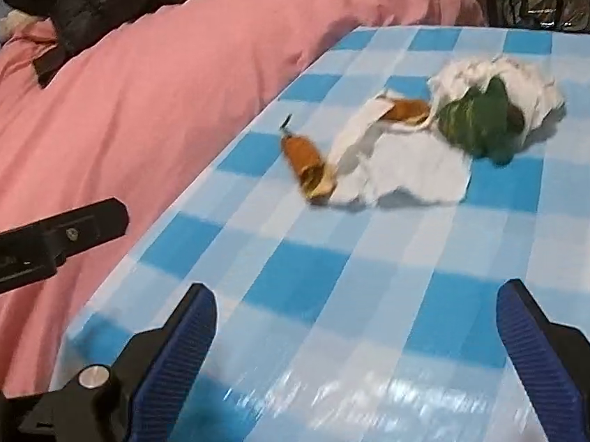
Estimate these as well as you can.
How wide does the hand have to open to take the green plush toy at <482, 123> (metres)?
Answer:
0.055 metres
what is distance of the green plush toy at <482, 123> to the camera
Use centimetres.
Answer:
30.7 centimetres
